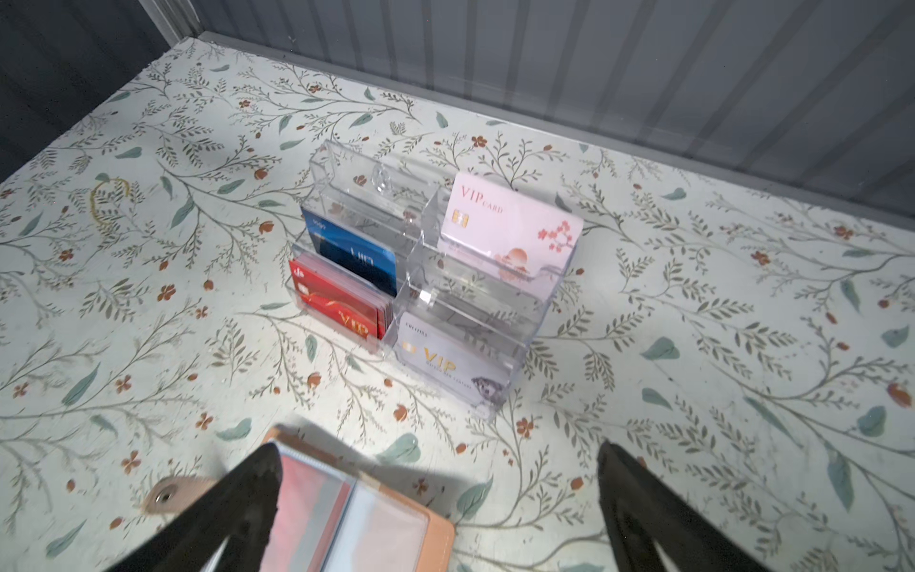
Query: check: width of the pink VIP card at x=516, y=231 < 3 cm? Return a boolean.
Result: False
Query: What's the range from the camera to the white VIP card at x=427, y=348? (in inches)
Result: 9.5
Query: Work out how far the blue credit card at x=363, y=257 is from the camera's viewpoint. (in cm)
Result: 25.2
